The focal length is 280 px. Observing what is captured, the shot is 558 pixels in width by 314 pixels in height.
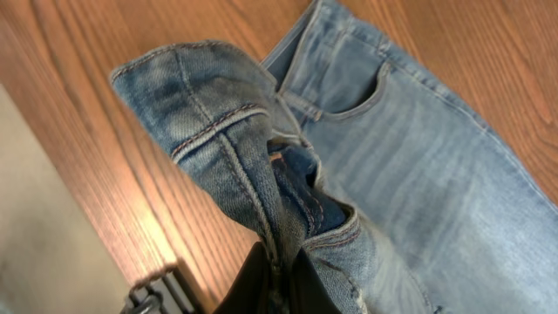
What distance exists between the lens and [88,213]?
31.3 cm

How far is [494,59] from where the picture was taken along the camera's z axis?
0.341 metres

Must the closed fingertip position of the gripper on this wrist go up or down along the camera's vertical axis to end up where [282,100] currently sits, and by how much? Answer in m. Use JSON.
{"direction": "up", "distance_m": 0.098}

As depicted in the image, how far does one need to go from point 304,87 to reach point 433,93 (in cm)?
15.7

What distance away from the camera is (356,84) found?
32.8cm

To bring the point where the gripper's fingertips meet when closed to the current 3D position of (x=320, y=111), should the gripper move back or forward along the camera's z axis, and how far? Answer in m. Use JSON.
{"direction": "forward", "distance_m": 0.232}

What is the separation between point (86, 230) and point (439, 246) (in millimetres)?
420

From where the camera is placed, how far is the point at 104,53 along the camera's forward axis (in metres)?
0.303

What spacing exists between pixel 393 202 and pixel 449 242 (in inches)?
3.65

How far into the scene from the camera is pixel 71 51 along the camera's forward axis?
300mm

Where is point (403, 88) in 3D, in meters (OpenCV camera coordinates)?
(0.146, -0.082, 0.333)

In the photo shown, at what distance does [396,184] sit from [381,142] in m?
0.055

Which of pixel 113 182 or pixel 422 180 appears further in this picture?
pixel 422 180

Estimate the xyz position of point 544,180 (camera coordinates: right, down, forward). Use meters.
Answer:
(0.340, 0.030, 0.360)

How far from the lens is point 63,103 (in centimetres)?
30.2

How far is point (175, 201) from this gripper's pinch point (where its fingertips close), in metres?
0.254

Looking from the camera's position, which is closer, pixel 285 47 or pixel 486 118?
pixel 285 47

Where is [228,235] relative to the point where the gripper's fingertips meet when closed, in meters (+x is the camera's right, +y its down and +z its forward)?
(-0.058, 0.056, 0.234)

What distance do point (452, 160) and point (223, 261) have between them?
0.302 m

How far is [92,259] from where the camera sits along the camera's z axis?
318mm

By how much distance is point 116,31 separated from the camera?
0.302 metres

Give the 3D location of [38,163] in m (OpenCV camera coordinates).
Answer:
(-0.262, 0.006, 0.305)

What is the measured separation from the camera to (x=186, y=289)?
1.070ft

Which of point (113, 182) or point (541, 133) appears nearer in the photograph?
point (113, 182)

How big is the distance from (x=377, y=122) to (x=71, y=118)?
344mm
